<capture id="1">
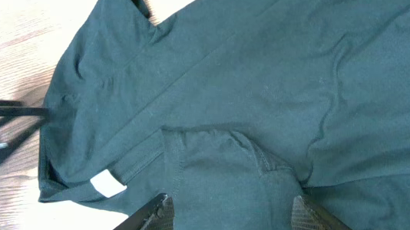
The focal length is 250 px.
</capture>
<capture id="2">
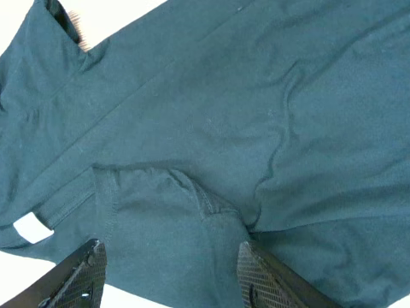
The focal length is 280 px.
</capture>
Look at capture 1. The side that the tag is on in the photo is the left.
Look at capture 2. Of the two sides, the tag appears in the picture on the left.
